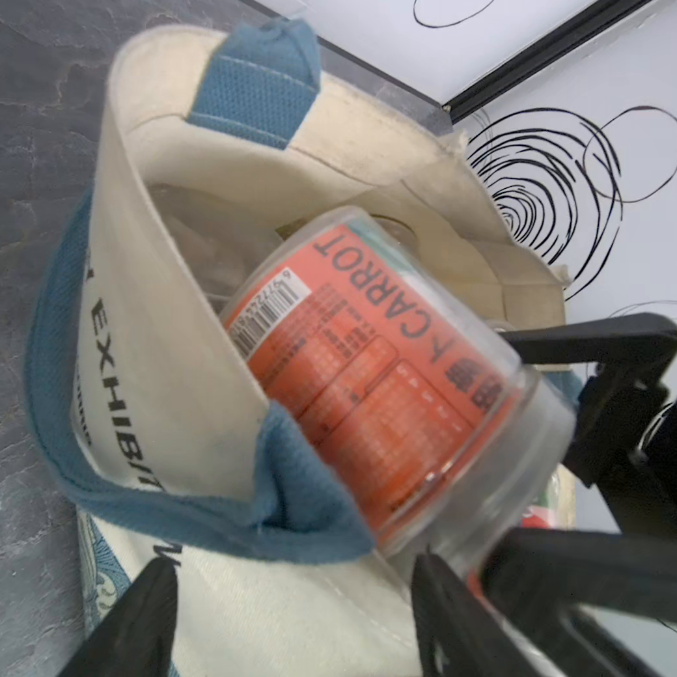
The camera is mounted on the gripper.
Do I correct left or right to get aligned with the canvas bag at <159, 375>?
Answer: It's left for the canvas bag at <159, 375>.
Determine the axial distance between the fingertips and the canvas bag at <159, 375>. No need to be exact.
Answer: Close to 3 cm.
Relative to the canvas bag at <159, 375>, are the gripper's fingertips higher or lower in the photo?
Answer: The gripper's fingertips are lower in the photo.
